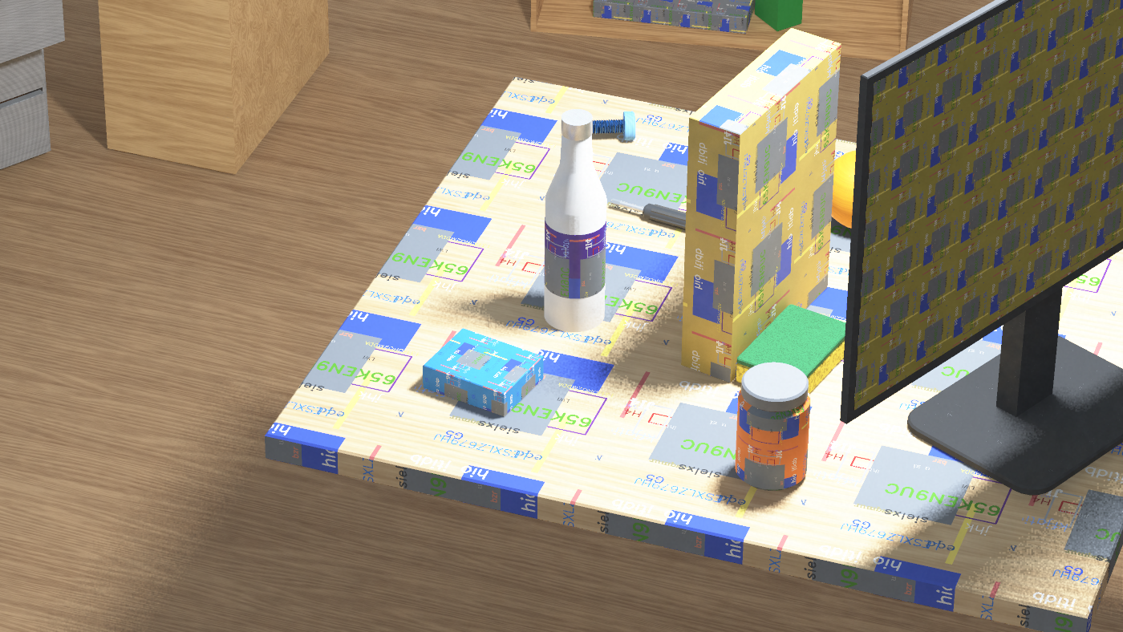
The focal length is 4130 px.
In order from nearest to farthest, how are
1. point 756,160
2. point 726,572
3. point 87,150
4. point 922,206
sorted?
point 922,206, point 756,160, point 726,572, point 87,150

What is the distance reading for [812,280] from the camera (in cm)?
409.4

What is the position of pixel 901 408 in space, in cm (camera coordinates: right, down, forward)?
(32.7, 8.9, 396.8)

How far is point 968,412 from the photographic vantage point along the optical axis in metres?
3.946

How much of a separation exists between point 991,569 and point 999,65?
47.0 centimetres

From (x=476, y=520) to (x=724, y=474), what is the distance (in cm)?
113.2

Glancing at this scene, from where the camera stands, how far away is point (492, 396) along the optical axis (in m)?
3.944

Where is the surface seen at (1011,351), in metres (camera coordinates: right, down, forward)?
(0.426, 0.034, 3.908)

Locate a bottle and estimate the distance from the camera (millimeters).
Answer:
[575,232], 4000 millimeters

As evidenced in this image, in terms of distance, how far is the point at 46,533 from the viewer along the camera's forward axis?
494.7 cm

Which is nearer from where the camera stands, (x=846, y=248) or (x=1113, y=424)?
(x=1113, y=424)

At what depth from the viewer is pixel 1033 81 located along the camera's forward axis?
3.691 m

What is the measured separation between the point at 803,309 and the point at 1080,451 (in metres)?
0.326

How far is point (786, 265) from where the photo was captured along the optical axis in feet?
13.213

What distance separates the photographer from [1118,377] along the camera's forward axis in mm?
3996

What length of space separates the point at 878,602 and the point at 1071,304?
0.828m

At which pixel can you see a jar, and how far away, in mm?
(772, 427), 3809 mm

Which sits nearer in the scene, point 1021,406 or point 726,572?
point 1021,406

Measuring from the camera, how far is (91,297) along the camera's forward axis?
535.6cm
